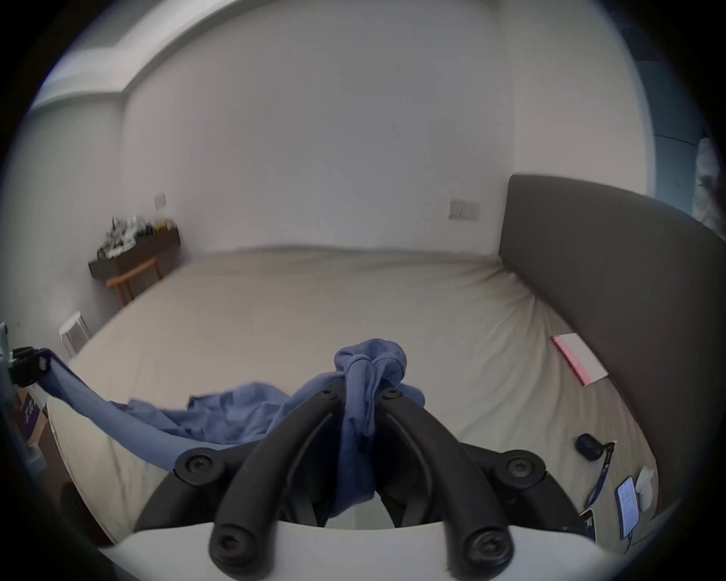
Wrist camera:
[request] Looking at this photo, is the point at <379, 391> farther from the camera than the point at <500, 334>?
A) No
B) Yes
[reply] A)
[request] Looking at this photo, is the point at <511, 441> farther from the camera than the point at <402, 122>?
A) No
B) Yes
[reply] A)
[request] Looking at this photo, is the point at <213, 218> farther from the camera than the point at <184, 263>?
A) Yes
B) No
[reply] B)
[request] Find the distance between the point at <213, 218> and the point at <511, 441>.
A) 652.7 cm
B) 339.9 cm
C) 177.1 cm
D) 92.2 cm
[reply] C)
[request] Could you estimate how far the point at <273, 328> is from the camera?
A) 30.2 cm
B) 60.1 cm
[reply] B)
[request] What's the 3D distance the point at <184, 263> to the point at <402, 122>?
A) 185.6 cm
B) 856.0 cm
C) 1838.4 cm
D) 398.6 cm
[reply] A)
[request] Please determine how far apart the point at <379, 391> and the point at <273, 328> are.
A) 58.0 cm
B) 29.6 cm
[reply] A)
